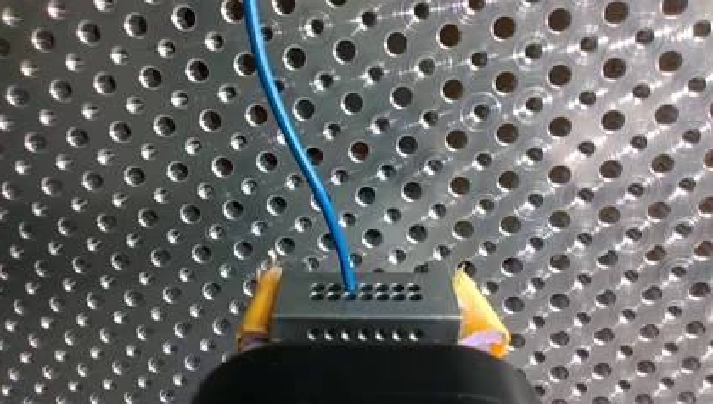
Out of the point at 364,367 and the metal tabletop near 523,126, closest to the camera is the point at 364,367.
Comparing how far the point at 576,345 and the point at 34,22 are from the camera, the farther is the point at 576,345.
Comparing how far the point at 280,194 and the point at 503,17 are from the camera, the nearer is the point at 503,17.
